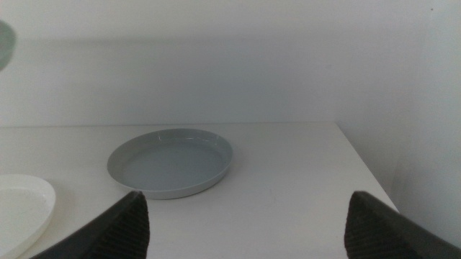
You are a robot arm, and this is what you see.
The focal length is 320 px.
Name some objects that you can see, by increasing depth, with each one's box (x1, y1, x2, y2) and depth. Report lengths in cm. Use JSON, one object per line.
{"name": "white plate", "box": [0, 174, 55, 259], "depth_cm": 42.1}
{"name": "gray round tray", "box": [107, 129, 233, 199], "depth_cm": 50.9}

